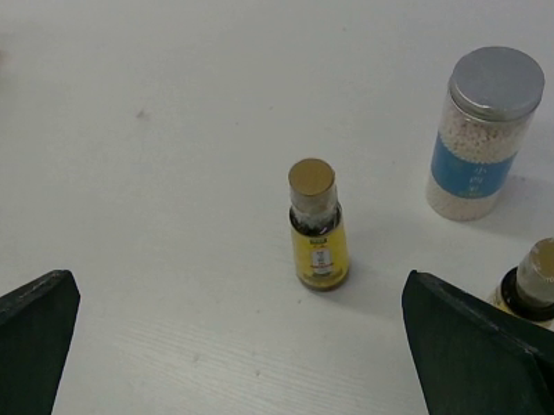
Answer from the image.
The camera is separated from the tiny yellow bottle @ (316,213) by 13.9 inches.
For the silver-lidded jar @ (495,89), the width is 2.2 inches.
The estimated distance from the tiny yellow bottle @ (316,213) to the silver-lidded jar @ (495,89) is 5.6 inches.
